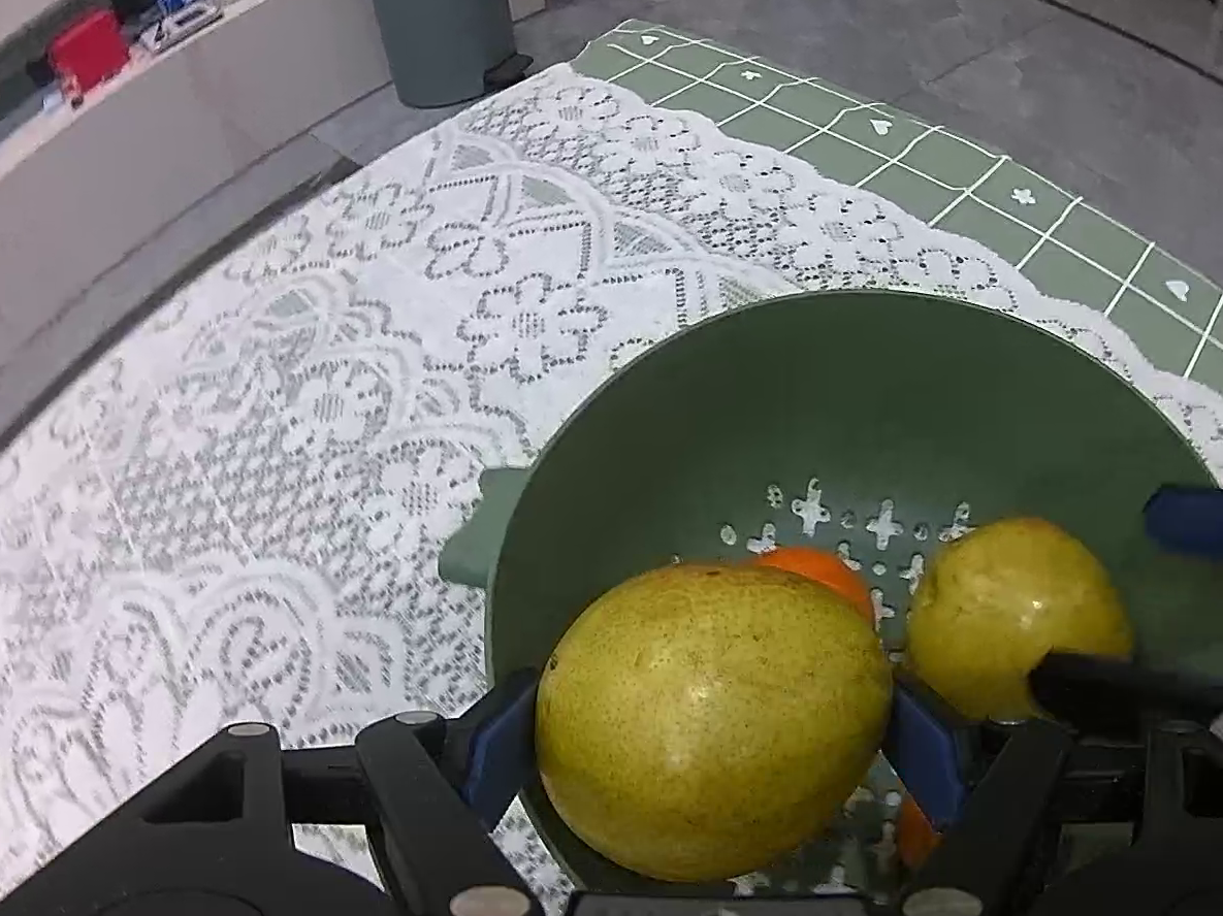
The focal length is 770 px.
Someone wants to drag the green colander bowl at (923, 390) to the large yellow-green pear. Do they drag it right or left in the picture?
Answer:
Left.
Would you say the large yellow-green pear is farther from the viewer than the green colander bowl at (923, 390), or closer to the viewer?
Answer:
Closer.
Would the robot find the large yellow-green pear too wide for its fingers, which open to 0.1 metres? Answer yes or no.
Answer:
No.
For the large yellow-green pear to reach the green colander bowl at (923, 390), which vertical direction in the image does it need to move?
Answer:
Up.
